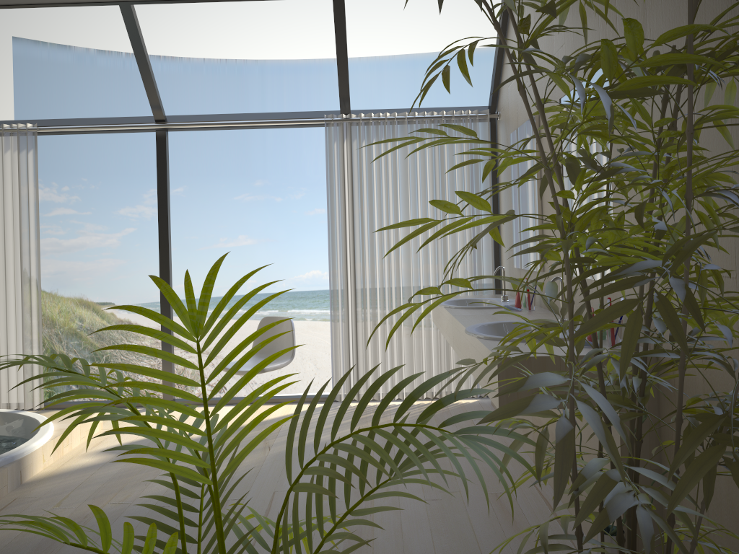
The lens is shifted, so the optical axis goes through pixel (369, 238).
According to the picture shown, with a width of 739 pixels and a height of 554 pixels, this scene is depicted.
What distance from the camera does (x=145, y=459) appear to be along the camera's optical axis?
908mm

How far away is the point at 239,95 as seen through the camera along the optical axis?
48.9 feet

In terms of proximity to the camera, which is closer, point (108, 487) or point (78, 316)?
point (108, 487)

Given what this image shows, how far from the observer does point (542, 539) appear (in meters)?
1.00

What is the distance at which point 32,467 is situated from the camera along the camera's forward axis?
10.9ft

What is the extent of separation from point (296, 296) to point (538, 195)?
1188 cm

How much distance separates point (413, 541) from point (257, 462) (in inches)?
48.5

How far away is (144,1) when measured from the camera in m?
4.08

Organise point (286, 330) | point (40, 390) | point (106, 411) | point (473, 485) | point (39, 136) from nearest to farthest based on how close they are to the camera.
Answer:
point (106, 411) < point (473, 485) < point (286, 330) < point (40, 390) < point (39, 136)

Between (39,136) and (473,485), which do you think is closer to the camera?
(473,485)

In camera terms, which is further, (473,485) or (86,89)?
(86,89)

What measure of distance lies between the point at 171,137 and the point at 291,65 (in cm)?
324

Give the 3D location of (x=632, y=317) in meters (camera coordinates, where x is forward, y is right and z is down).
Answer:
(0.73, 0.30, 0.09)

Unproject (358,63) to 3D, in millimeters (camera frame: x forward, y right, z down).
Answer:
(15003, -263, -4125)

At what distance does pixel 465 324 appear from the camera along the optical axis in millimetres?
2977

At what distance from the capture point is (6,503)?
2.97 m

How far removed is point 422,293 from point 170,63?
1492cm

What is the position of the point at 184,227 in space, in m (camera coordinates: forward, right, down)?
(14.56, -4.22, -0.25)

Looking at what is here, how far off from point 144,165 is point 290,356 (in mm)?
11219

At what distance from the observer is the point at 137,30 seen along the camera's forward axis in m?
4.23

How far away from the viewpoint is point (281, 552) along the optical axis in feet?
7.95

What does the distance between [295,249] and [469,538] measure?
12715mm

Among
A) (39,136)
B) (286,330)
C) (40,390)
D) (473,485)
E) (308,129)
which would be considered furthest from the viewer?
(308,129)
